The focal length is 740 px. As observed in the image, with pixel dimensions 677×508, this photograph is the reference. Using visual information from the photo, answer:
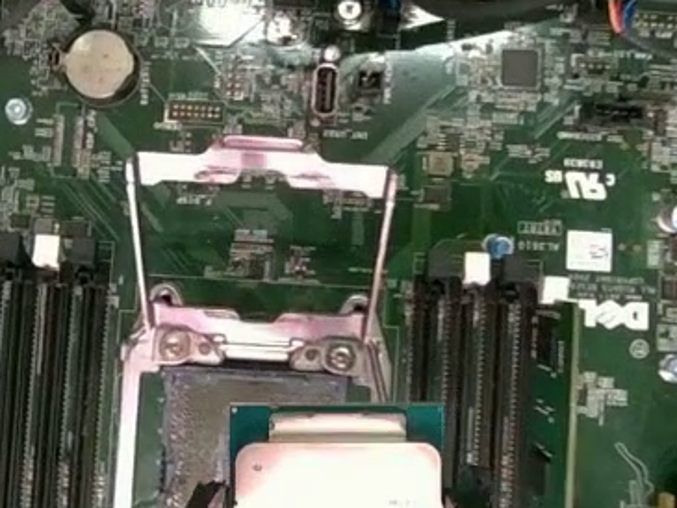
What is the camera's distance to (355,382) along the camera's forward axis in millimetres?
212

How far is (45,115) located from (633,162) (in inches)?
6.83

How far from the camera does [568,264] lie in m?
0.22

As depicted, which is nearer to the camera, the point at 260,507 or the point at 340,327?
the point at 260,507

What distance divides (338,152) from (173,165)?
2.52 inches

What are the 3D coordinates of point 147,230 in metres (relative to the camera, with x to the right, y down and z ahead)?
(-0.055, -0.007, 0.210)

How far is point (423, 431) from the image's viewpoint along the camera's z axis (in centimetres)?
15.9

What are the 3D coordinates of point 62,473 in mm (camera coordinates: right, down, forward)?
(-78, 62, 207)

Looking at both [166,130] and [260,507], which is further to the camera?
[166,130]

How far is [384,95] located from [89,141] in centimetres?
8.7

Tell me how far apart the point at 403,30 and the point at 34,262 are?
0.12 meters

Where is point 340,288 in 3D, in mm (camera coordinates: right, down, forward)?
(0, 10, 214)

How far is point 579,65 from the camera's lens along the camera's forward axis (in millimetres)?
220

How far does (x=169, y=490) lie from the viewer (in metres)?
0.21

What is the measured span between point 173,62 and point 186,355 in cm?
8.5

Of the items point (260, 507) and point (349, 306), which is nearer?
point (260, 507)

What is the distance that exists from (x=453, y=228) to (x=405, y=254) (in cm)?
1.6

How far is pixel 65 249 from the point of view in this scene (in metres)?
0.20

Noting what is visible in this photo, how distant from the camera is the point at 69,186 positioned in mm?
208

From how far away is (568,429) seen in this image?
18.7 cm

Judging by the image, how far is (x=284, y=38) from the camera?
0.21 metres
